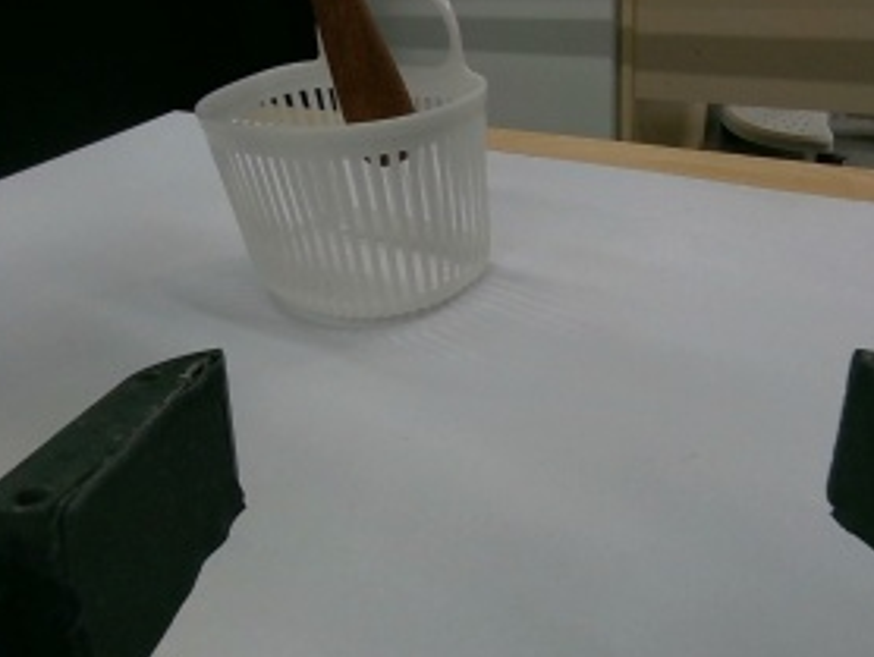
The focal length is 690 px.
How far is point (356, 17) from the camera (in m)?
0.30
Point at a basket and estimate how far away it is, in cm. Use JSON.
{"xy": [356, 215], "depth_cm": 28.5}
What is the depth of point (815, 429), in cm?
23.6
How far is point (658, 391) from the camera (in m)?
0.26
